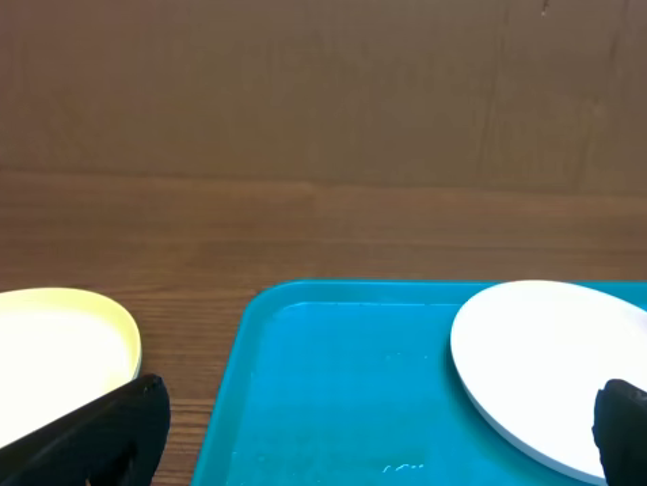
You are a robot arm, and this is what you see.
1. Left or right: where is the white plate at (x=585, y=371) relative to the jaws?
right
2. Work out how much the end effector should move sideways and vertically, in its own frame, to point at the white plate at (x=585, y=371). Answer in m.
right by 0.149; down by 0.154
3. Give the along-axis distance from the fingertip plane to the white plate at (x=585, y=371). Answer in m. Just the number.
0.177
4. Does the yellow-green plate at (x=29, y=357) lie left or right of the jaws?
left
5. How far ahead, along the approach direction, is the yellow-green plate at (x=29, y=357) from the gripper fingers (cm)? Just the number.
16.6
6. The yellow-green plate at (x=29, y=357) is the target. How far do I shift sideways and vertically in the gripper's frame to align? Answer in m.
left by 0.246; down by 0.133
